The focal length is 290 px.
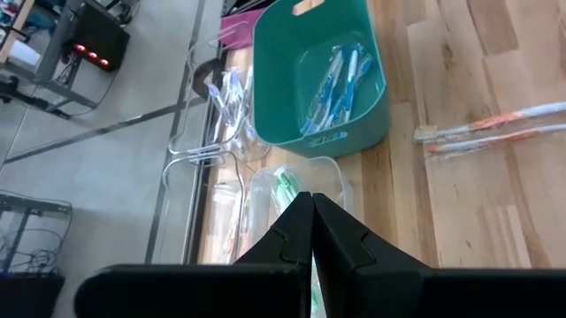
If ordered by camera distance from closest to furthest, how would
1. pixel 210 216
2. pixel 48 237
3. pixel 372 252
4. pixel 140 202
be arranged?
1. pixel 372 252
2. pixel 210 216
3. pixel 140 202
4. pixel 48 237

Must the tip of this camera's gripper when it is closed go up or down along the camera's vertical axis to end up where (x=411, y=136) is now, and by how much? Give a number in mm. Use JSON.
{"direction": "up", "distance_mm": 57}

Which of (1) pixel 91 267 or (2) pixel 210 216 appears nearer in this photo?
(2) pixel 210 216

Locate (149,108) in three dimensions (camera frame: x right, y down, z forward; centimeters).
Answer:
(-120.0, -47.6, 253.3)

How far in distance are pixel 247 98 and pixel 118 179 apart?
2232 mm

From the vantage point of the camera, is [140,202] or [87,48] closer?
[140,202]

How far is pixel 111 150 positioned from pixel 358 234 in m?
3.004

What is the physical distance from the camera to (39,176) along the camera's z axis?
317.5 cm

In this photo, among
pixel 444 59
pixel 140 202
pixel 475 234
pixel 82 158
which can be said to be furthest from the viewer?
pixel 82 158

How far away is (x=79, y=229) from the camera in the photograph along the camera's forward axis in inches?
95.54

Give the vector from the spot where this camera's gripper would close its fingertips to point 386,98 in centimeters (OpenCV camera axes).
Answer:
(11.6, -9.8, 24.6)

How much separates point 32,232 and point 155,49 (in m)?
2.087

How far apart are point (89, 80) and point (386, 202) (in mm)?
4016

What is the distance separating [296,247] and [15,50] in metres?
3.641

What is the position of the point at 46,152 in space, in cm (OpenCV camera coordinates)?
(-279.1, -10.9, 331.2)

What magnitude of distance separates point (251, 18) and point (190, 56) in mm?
2029

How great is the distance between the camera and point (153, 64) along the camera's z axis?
2780mm

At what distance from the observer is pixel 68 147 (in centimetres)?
307.0

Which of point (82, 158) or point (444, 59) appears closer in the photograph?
point (444, 59)

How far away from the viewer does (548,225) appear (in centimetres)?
31.5

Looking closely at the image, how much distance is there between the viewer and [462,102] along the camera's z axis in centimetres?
40.4

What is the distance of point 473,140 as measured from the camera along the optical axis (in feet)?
1.242

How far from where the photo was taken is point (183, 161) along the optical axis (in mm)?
508

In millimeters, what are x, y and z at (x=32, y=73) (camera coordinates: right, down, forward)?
(-2377, -828, 2665)

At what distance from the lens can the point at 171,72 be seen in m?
2.568

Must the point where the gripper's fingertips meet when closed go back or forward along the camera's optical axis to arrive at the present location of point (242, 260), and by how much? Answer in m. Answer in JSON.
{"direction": "back", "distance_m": 0.049}

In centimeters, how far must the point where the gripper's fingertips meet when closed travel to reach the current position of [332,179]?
36.0
